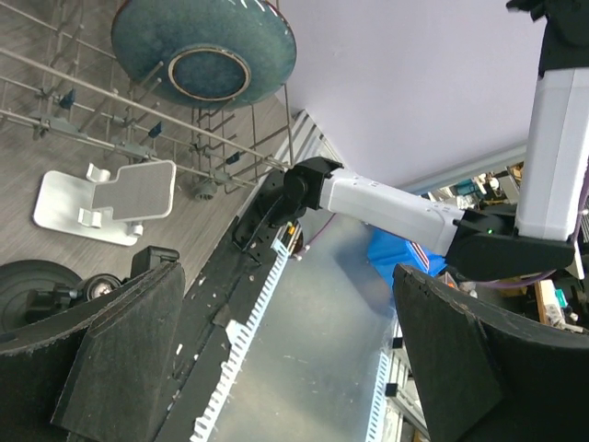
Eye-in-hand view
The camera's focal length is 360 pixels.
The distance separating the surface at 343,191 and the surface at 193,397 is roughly 33.5 centimeters.
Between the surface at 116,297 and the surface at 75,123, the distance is 41.7 centimeters.
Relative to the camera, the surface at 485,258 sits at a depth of 43.2 centimeters.
